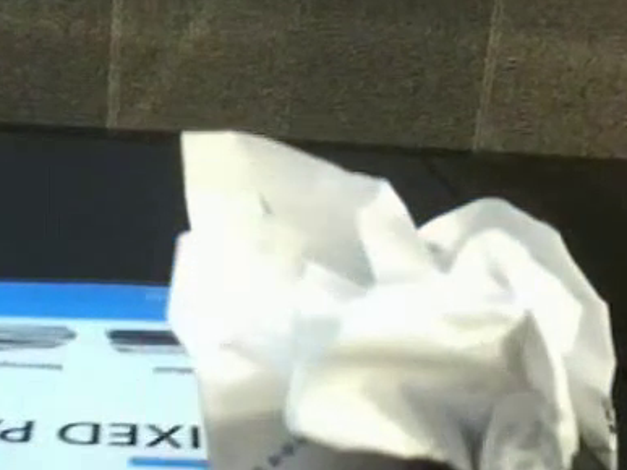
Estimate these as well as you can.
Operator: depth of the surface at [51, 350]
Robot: 0.479 meters
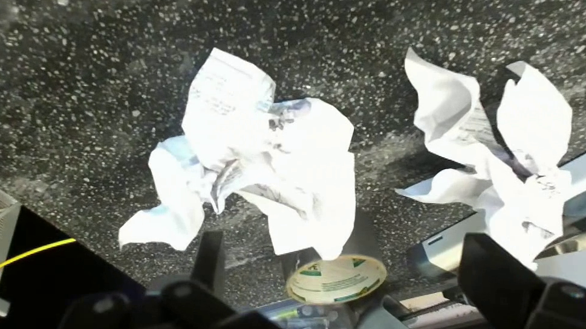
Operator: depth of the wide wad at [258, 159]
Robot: 0.255 meters
